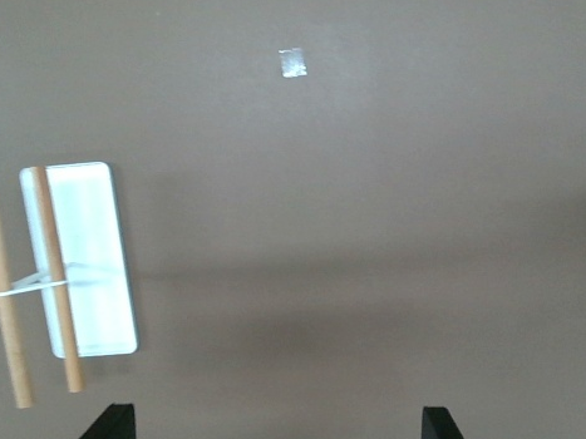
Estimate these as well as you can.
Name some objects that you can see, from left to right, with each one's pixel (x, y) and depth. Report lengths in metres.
wooden dowel: [72, 363]; 0.503 m
white rectangular plate: [84, 207]; 0.576 m

